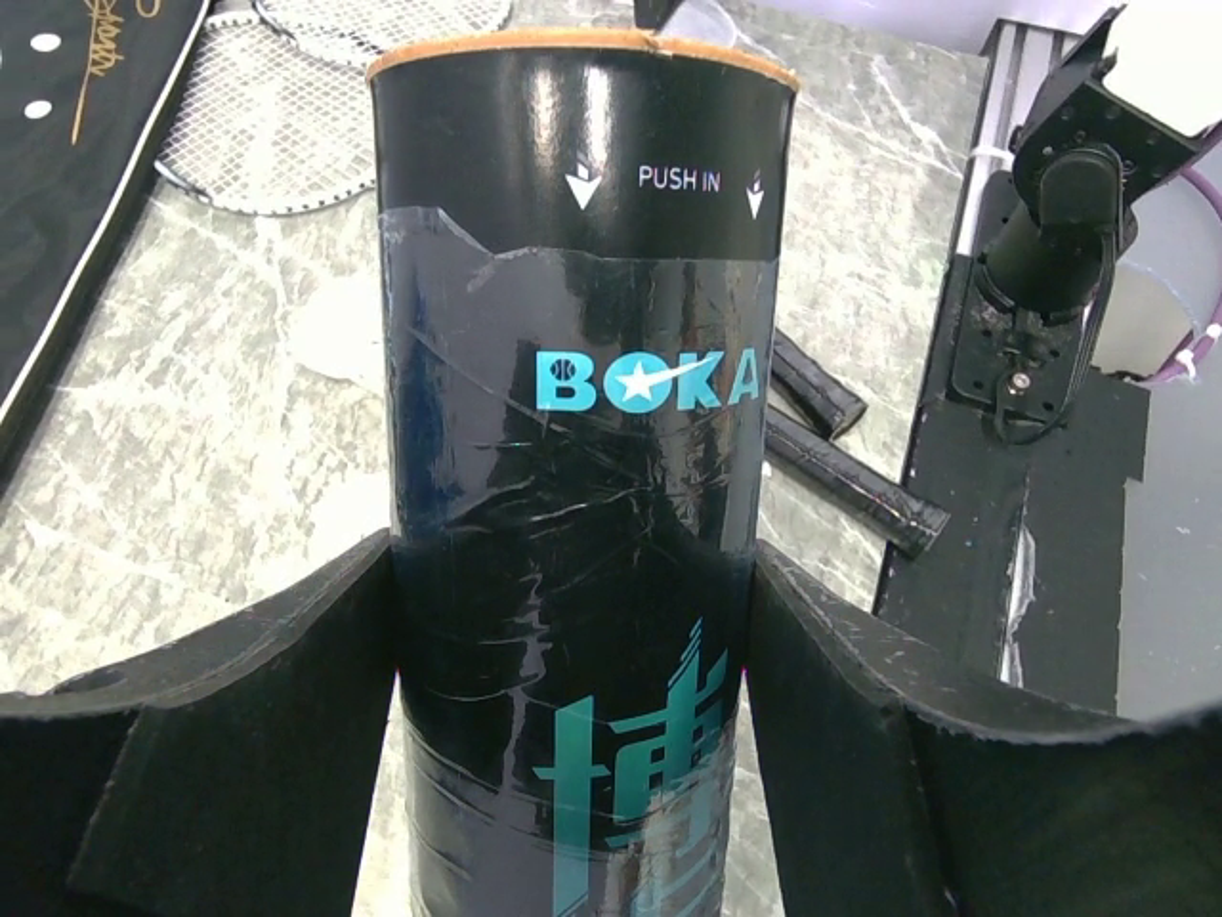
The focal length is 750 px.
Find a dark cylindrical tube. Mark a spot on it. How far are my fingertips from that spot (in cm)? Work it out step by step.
Where the fingertips would meet: at (578, 552), depth ≈ 14.9 cm
Dark cylindrical tube: at (583, 182), depth ≈ 9.0 cm
Ahead = object depth - fingertip depth = 9.0 - 14.9 = -5.9 cm
Right of the fingertips ≈ 0.3 cm
Down from the fingertips ≈ -5.2 cm
Distance = √(ahead² + right² + down²) = √((-5.9)² + 0.3² + (-5.2)²) = 7.9 cm
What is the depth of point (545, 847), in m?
0.115
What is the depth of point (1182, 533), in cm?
39.4
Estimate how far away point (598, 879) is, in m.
0.117
